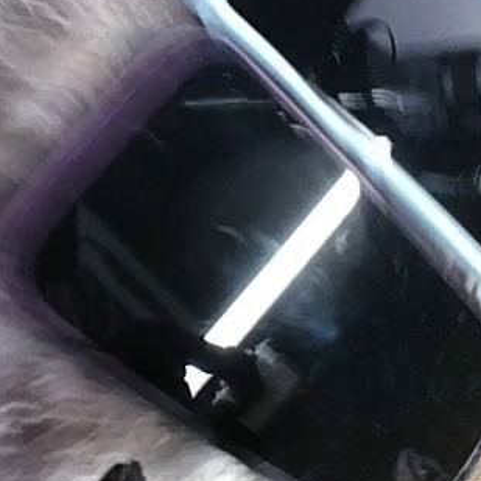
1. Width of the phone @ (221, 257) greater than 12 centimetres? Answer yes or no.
no
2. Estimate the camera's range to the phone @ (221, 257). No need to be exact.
13 centimetres
